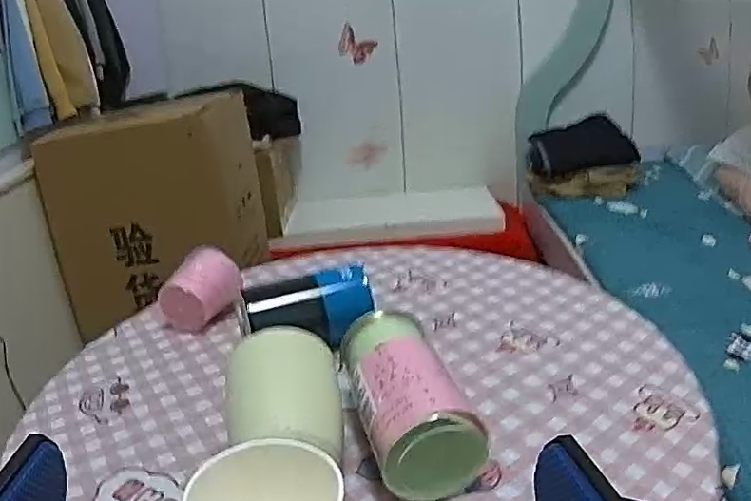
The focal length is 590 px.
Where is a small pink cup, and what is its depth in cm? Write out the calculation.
Pixel: (203, 287)
Edge pixels: (172, 326), (229, 256)
Apparent size = √((229 − 172)² + (326 − 256)²) = 90 px
Actual size ≈ 9.1 cm
Distance from the camera = focal length × actual size / apparent size = 590 × 9.1 / 90 = 59.7 cm
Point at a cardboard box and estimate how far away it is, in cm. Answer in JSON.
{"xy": [273, 154], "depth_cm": 163.1}
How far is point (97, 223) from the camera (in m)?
1.287
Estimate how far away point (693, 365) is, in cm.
80.9
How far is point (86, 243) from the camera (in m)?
1.317
